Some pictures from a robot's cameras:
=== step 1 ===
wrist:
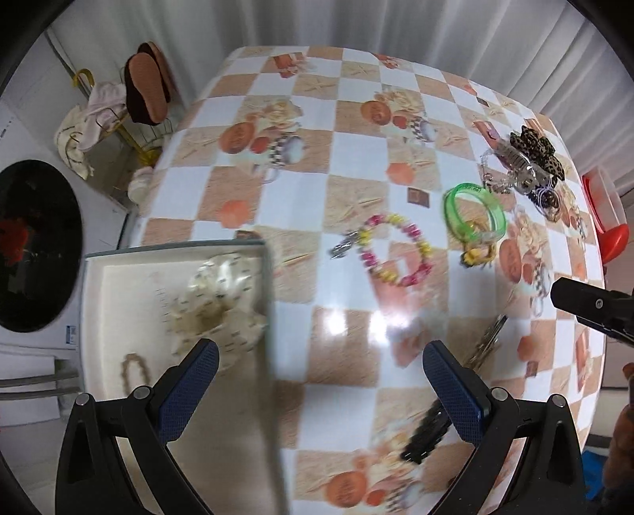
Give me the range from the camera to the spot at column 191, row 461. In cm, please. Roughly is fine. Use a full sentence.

The spot at column 191, row 461 appears at a camera distance of 16 cm.

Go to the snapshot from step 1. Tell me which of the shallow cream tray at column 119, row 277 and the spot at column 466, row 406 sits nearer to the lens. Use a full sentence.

Between the shallow cream tray at column 119, row 277 and the spot at column 466, row 406, the one more in the foreground is the spot at column 466, row 406.

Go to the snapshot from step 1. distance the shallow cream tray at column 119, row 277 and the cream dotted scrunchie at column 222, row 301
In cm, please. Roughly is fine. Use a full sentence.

The shallow cream tray at column 119, row 277 and the cream dotted scrunchie at column 222, row 301 are 15 cm apart.

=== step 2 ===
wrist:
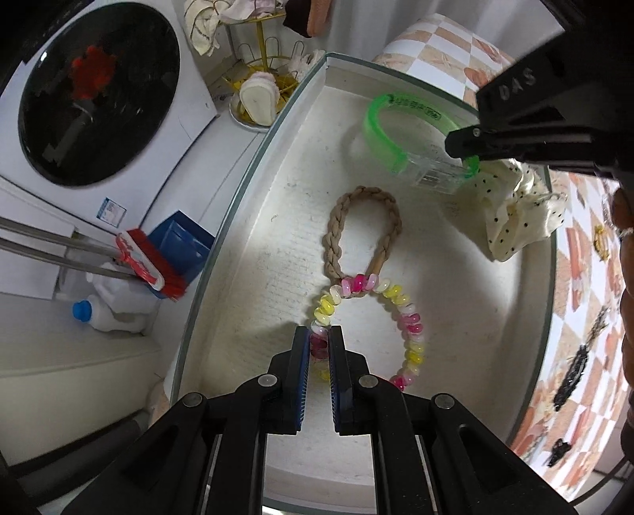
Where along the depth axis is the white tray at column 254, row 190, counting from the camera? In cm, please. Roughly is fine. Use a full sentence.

The white tray at column 254, row 190 is at a depth of 12 cm.

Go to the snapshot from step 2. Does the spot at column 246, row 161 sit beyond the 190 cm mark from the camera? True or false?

false

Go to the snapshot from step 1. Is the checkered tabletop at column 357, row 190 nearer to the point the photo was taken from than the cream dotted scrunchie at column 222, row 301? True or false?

false

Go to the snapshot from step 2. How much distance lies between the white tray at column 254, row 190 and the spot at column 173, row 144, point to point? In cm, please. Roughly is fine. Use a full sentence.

The distance of the white tray at column 254, row 190 from the spot at column 173, row 144 is about 80 cm.

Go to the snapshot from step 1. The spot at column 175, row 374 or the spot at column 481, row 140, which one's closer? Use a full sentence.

In the depth comparison of the spot at column 481, row 140 and the spot at column 175, row 374, the closer one is the spot at column 175, row 374.

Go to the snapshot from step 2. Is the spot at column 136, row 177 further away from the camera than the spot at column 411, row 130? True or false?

true

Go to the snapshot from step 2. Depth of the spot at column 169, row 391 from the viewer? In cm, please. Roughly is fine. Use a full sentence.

From the lens, the spot at column 169, row 391 is about 13 cm away.

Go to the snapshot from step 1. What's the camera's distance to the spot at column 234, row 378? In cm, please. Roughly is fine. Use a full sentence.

The range from the camera to the spot at column 234, row 378 is 18 cm.

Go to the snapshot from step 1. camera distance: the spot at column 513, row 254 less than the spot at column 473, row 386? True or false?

false

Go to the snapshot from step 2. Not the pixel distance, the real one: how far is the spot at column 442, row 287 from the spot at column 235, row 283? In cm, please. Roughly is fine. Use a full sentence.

Between the spot at column 442, row 287 and the spot at column 235, row 283, the distance is 13 cm.

